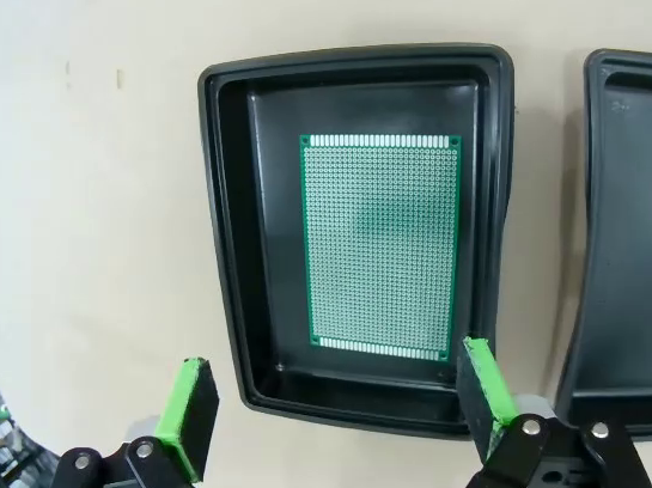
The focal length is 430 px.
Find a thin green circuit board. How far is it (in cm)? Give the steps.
Position in the image: (382, 194)
Opposite edges: (305, 248), (456, 248)
Size in pixels = 456 - 305 = 151 px
True size ~ 7.8 cm
Depth = focal length * true size / size in pixels = 430 * 7.8 / 151 = 22.2 cm
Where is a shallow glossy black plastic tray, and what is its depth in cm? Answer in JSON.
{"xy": [416, 90], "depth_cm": 18.9}
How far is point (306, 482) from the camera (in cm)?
29.1
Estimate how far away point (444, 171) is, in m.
0.197
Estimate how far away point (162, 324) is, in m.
0.277
